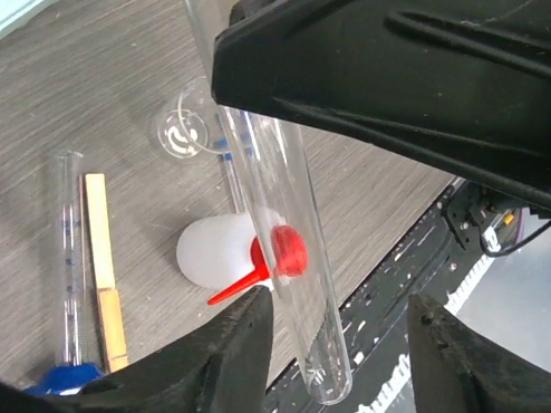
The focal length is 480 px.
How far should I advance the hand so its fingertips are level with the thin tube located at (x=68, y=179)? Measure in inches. 7 in
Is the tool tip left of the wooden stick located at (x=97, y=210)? Nope
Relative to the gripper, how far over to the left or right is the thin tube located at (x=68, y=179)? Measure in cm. 20 cm left
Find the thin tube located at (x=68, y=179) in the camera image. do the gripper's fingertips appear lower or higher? Lower
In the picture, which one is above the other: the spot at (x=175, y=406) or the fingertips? The fingertips
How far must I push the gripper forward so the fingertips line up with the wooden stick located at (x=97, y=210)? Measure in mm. 160 mm
